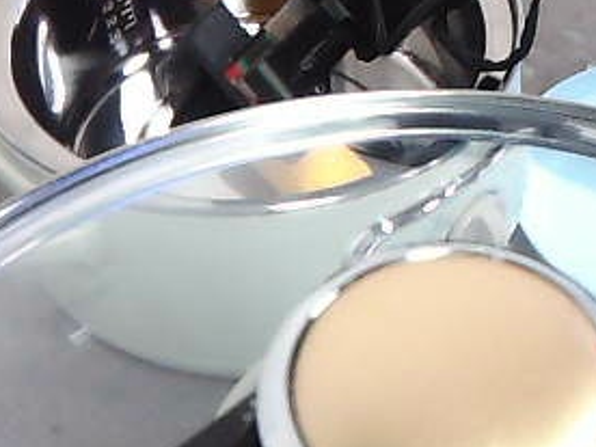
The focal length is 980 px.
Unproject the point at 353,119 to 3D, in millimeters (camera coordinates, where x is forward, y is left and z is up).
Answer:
(202, -11, 21)

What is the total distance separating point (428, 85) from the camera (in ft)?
1.708

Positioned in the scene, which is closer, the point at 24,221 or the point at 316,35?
the point at 24,221

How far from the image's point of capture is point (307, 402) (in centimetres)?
9.7

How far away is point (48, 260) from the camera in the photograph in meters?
0.195

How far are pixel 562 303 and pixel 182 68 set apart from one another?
43.8 centimetres

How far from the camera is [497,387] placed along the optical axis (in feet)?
0.314

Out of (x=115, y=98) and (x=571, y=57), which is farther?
(x=571, y=57)

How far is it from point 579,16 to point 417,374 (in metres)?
0.579

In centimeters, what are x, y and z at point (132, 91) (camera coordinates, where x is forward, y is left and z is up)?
(52.5, 8.4, 6.8)

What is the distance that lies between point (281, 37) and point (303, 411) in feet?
1.152

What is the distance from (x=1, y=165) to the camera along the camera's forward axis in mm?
402

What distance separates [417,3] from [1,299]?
0.237 metres

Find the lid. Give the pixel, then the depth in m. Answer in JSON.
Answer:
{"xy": [458, 409], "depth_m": 0.094}

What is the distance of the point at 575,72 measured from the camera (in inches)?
23.38

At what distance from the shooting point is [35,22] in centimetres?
46.5

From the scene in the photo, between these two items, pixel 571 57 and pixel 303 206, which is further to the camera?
pixel 571 57

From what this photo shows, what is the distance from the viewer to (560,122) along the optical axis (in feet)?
0.633
